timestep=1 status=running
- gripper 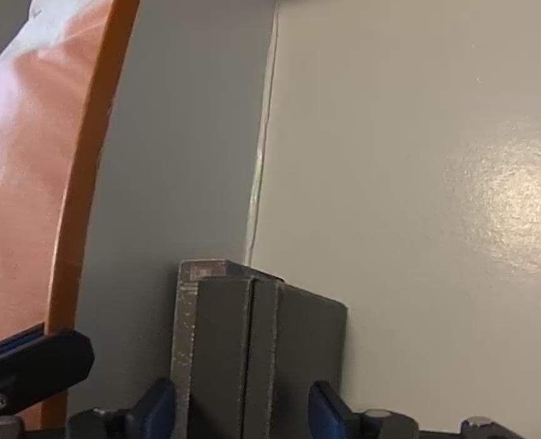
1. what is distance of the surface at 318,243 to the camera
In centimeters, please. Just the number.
23.2
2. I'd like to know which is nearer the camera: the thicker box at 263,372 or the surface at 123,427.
surface at 123,427
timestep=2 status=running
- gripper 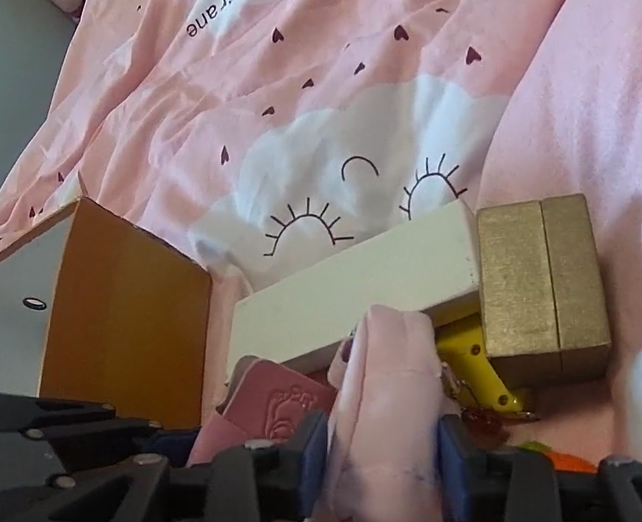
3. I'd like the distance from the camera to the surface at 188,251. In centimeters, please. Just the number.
36.6
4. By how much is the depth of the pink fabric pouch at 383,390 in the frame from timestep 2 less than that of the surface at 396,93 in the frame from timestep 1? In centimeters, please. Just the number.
9.4
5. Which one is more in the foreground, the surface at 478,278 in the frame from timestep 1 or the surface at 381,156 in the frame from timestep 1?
surface at 478,278 in the frame from timestep 1
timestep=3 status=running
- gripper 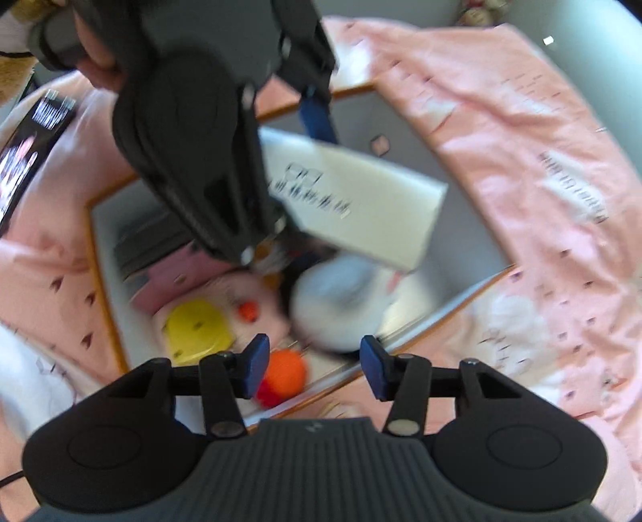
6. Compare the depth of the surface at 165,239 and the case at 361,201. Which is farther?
surface at 165,239
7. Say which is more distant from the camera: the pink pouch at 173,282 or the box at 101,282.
pink pouch
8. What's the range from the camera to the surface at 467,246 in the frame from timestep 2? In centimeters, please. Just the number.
23.1
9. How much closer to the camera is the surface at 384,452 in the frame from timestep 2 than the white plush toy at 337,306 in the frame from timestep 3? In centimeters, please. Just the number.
11.6
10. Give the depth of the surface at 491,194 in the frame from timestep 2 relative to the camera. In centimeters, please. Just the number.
24.9
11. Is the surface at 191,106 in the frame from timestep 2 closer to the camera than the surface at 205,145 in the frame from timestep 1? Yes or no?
No
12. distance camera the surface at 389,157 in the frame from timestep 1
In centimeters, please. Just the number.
22.2
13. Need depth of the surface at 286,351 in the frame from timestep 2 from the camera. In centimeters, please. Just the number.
27.1
